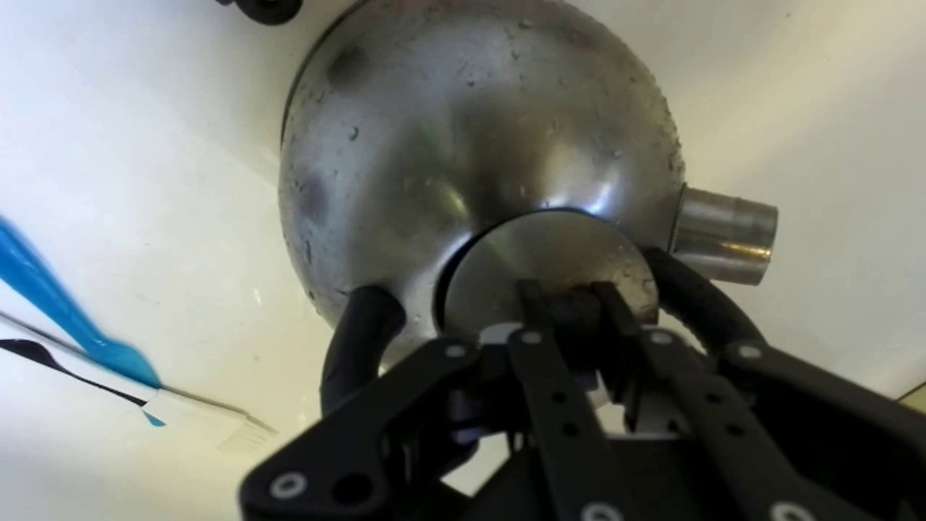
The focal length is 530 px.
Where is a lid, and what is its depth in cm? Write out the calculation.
Position in the image: (542, 249)
Endpoints: (452, 277), (646, 263)
Size in pixels = sqrt((646 - 452)^2 + (277 - 263)^2) = 195 px
True size: about 5.8 cm
Distance from the camera = focal length * true size / size in pixels = 530 * 5.8 / 195 = 15.8 cm
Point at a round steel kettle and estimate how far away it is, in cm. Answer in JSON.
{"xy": [463, 130], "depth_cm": 15.6}
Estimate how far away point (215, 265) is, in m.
0.306
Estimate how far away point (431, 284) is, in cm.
16.0
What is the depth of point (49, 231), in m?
0.273
